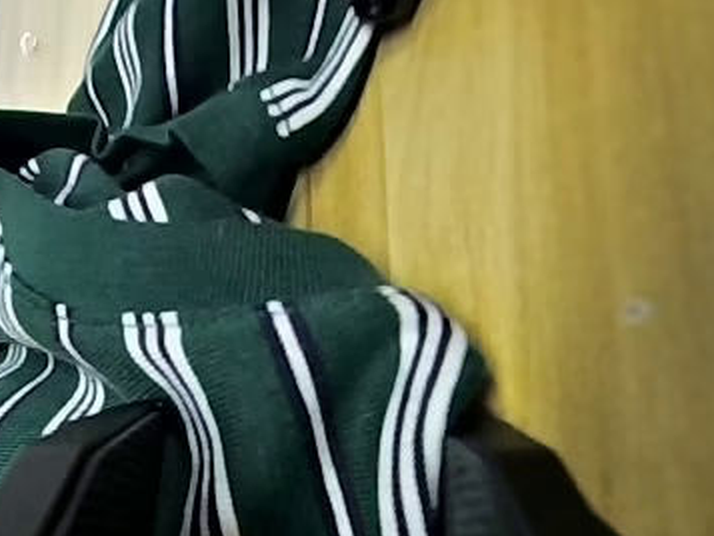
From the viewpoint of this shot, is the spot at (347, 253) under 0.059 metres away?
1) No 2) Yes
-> 1) No
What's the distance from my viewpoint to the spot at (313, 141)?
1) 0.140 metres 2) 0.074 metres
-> 1) 0.140 metres
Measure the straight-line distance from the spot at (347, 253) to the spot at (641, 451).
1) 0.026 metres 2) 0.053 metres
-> 2) 0.053 metres
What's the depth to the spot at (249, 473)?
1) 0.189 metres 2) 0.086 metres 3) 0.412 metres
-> 2) 0.086 metres
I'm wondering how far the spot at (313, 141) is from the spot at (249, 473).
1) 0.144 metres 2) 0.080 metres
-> 2) 0.080 metres
